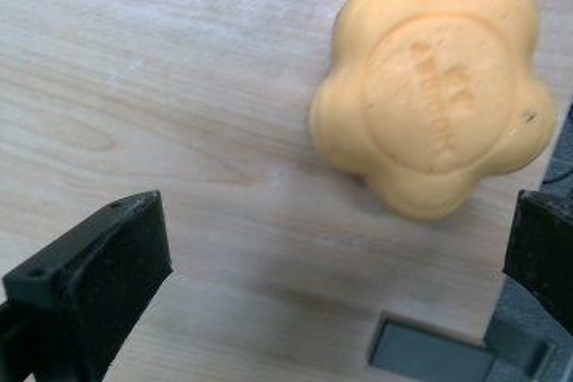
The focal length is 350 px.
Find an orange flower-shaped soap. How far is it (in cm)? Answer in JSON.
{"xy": [432, 115], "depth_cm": 8.3}
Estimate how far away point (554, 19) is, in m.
0.11
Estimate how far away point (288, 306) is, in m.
0.13
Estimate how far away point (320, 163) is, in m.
0.12
